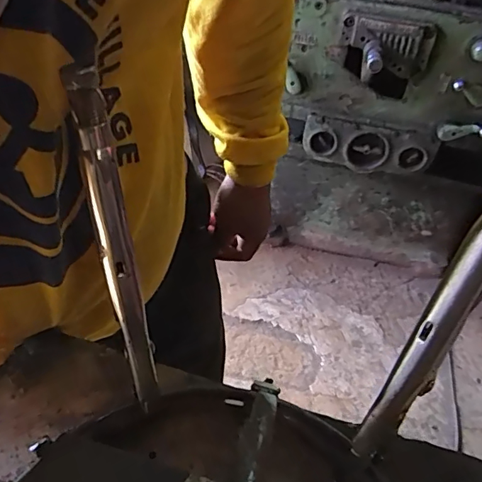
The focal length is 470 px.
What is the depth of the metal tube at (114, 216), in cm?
20.9
